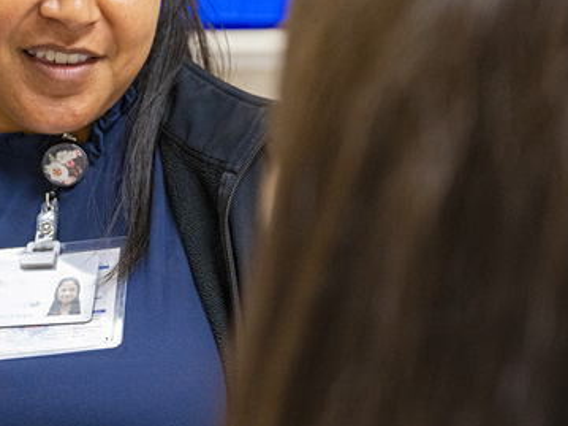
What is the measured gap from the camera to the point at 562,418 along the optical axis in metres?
0.52

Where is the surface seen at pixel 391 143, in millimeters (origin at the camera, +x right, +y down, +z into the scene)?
(44, -29, 527)

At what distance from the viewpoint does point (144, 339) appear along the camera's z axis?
4.18ft

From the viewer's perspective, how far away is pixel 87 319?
1.28 metres

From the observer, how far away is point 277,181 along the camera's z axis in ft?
1.89

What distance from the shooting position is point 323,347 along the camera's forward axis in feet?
1.77

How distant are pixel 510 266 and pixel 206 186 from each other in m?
0.83

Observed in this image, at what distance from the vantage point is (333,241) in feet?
1.77

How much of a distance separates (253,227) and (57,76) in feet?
0.85

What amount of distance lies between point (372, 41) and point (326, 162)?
0.18 feet

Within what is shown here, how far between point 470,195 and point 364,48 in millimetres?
76

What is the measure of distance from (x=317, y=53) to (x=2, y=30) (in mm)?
807

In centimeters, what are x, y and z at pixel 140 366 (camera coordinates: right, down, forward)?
(-14, 15, 126)

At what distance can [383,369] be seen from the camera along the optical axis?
523 mm

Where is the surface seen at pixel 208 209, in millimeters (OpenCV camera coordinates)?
(-79, -3, 1321)

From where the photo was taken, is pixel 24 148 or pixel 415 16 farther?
pixel 24 148

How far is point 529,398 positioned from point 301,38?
183 millimetres

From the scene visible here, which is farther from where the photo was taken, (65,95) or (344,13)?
(65,95)

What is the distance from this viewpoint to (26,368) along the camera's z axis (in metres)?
1.25

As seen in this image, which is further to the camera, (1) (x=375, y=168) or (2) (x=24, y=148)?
(2) (x=24, y=148)

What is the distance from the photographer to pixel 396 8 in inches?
20.7
